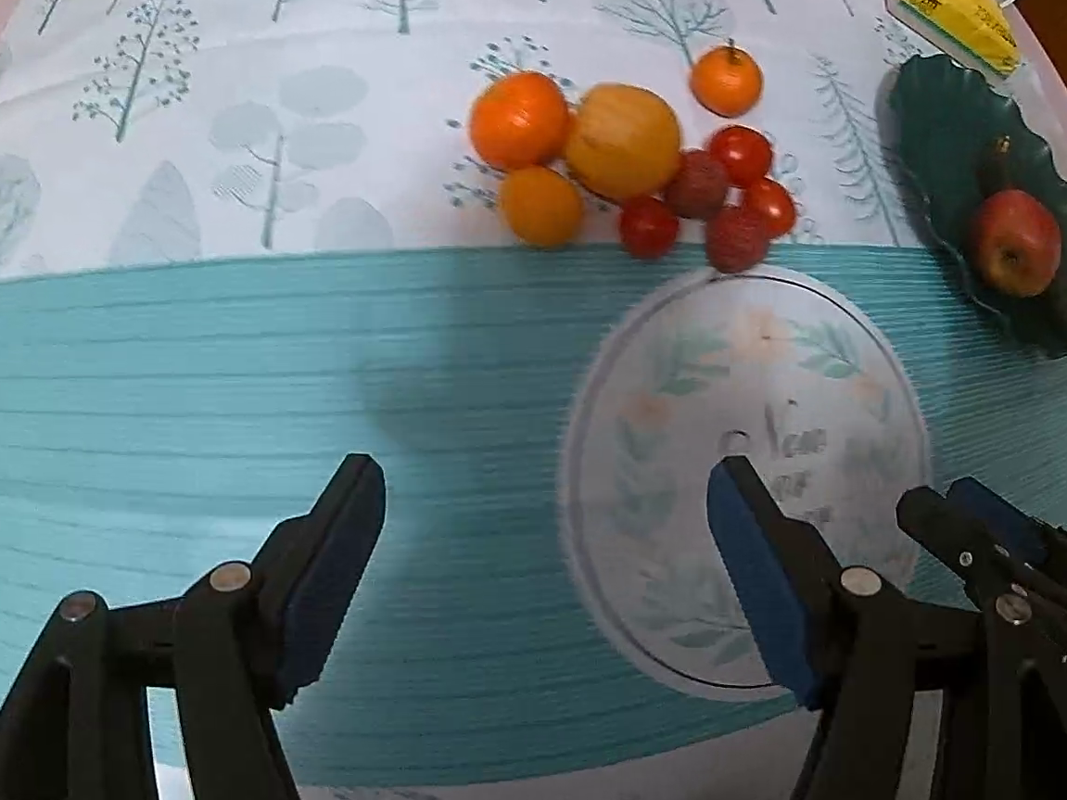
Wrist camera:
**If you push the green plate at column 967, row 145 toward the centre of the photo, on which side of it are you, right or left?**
Right

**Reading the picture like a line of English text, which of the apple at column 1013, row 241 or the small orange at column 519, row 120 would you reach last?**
The apple

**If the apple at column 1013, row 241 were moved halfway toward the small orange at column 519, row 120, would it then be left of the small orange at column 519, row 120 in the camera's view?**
No

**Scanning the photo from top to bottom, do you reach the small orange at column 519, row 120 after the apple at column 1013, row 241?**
No

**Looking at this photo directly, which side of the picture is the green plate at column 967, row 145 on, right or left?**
Right

